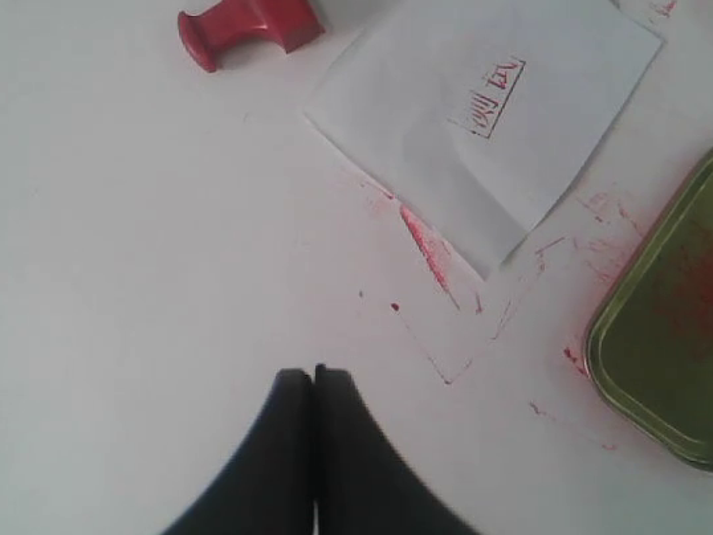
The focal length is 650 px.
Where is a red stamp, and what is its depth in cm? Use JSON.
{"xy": [480, 117], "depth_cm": 28.5}
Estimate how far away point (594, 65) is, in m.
0.290
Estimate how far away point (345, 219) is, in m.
0.279
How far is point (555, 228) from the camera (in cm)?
28.0
